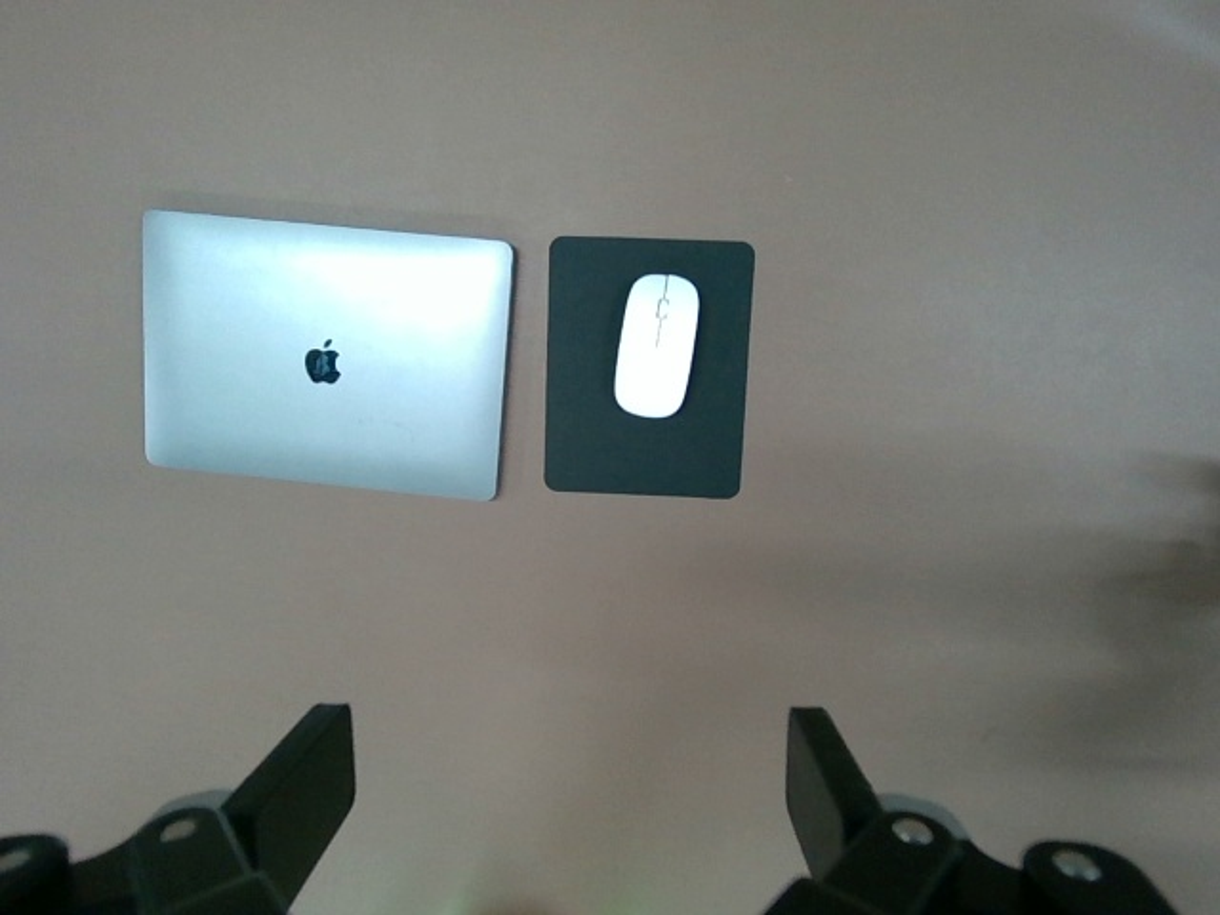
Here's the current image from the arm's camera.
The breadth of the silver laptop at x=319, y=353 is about 8.2 inches.
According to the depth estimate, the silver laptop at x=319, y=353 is 23.9 inches from the camera.
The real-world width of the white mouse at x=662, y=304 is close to 2.3 inches.
